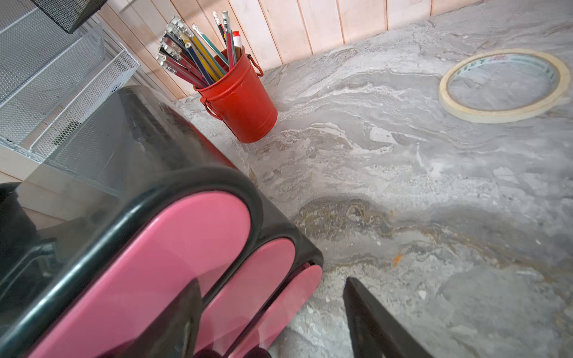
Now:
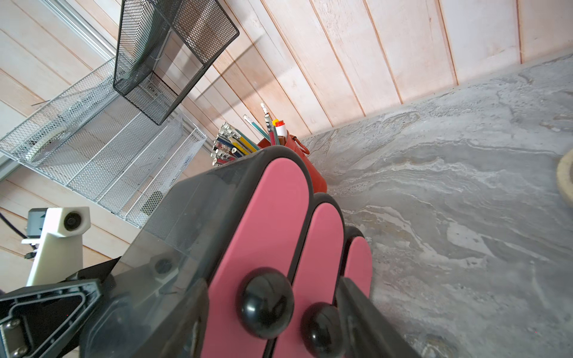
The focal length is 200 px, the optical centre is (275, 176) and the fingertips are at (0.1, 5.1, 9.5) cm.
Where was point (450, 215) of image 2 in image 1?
[373, 122]
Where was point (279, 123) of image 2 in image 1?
[234, 33]
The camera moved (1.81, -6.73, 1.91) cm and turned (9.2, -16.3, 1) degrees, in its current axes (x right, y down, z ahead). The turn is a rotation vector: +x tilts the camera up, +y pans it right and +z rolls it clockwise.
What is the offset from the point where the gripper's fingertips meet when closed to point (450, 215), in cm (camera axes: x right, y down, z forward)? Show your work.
In image 1: (373, 122)
Lens distortion: small, but non-square pixels can throw off triangulation
Estimated depth ≈ 20.5 cm
Right of the camera ≈ 18.0 cm
Down from the camera ≈ 3.7 cm
From the fingertips = (right, down, depth) - fingertips = (18.0, 3.7, 20.5) - (0.1, 5.1, 9.5) = (17.9, -1.4, 11.0) cm
Between the fingers? no
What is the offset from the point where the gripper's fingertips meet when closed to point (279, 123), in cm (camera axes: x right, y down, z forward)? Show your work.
In image 1: (234, 33)
Lens distortion: small, but non-square pixels can throw off triangulation
Estimated depth ≈ 29.6 cm
Right of the camera ≈ 0.6 cm
Down from the camera ≈ -7.3 cm
From the fingertips = (right, down, depth) - fingertips = (0.6, -7.3, 29.6) - (0.1, 5.1, 9.5) = (0.5, -12.4, 20.1) cm
Between the fingers? no
